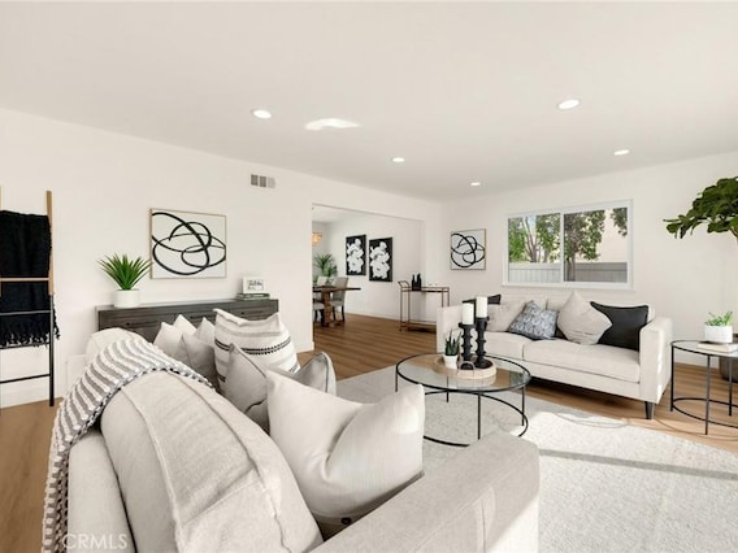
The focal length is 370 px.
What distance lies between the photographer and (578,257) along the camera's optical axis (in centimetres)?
532

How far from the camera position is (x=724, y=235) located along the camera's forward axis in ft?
13.2

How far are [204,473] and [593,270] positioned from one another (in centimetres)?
576

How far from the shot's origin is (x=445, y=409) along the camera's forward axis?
2960mm

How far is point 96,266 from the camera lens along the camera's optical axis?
3.59m

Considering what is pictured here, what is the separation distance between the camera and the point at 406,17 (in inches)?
75.2

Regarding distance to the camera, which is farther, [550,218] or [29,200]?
[550,218]

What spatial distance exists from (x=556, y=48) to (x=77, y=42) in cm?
278

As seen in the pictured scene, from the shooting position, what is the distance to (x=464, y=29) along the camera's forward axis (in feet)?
6.53

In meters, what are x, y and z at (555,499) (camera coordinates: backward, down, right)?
(-1.81, 1.11, 0.93)

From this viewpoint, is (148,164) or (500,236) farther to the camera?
(500,236)

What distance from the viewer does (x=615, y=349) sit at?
3118mm

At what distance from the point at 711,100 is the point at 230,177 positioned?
456 centimetres

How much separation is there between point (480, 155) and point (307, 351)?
329 cm

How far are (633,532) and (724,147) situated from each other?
4235 mm

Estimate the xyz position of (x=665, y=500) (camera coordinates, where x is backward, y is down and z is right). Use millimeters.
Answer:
(-1775, 1111, 1475)

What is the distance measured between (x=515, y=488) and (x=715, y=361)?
16.2 feet

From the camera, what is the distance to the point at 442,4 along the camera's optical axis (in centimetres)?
182

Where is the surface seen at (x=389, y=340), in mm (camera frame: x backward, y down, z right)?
(-5815, 1011, 329)

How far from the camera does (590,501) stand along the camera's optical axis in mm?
1781

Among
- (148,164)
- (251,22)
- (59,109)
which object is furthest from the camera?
(148,164)

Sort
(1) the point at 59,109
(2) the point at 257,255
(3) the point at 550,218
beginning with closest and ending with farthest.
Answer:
(1) the point at 59,109 → (2) the point at 257,255 → (3) the point at 550,218

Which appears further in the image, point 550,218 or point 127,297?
point 550,218
